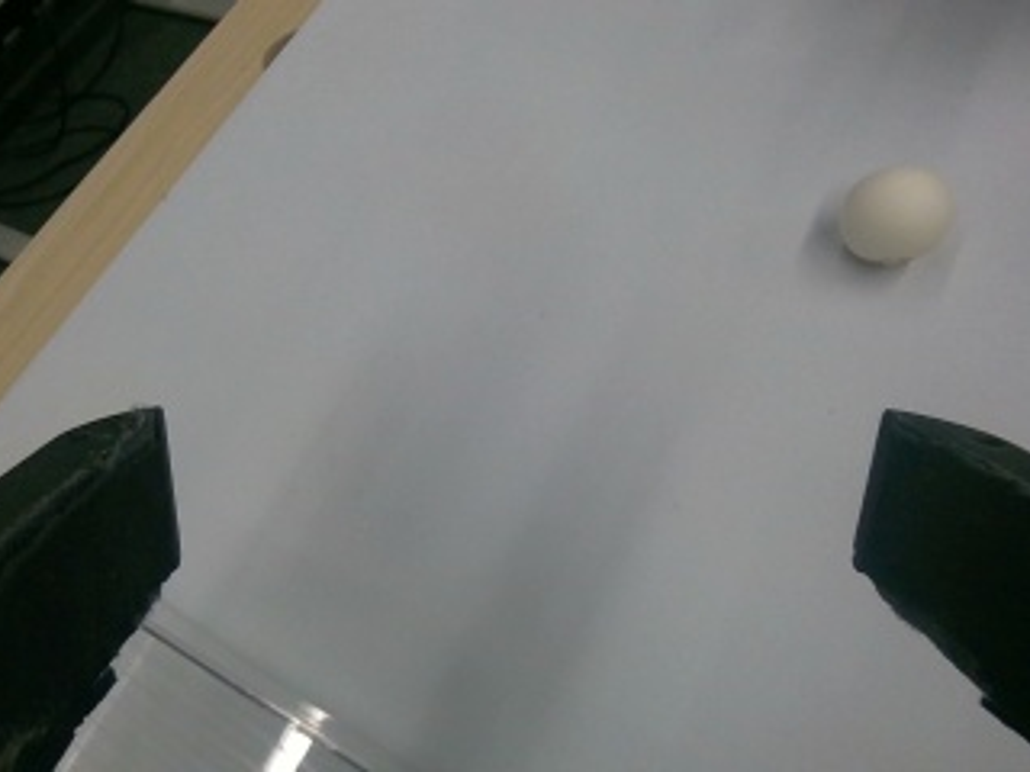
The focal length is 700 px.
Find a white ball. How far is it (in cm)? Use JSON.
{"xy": [896, 217], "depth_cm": 27.0}
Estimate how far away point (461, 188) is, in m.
0.37
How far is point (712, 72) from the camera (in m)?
0.37
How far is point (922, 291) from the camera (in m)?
0.29
